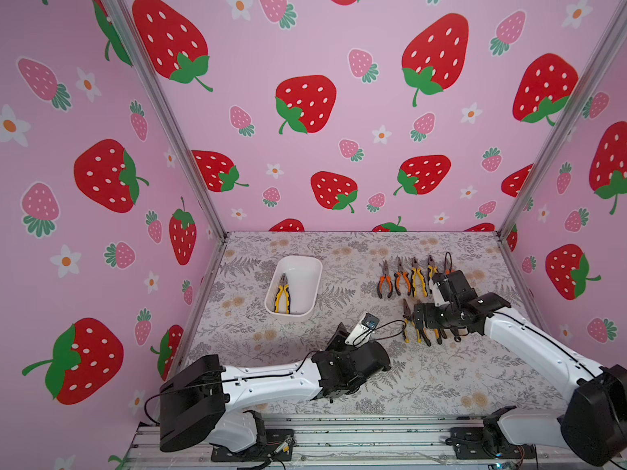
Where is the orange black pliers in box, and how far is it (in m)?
(396, 276), 1.088 m
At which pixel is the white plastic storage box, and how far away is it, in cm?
(303, 273), 109.1 cm
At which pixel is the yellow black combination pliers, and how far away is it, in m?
(284, 287), 1.047 m
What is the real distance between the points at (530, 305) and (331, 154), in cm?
88.5
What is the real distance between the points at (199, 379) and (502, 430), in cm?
61.7
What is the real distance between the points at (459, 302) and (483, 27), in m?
0.692
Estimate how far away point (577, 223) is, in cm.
86.7
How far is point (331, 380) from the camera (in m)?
0.562
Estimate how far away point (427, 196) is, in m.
1.134
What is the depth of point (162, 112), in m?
0.851
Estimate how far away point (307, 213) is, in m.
1.200
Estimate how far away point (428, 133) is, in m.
0.949
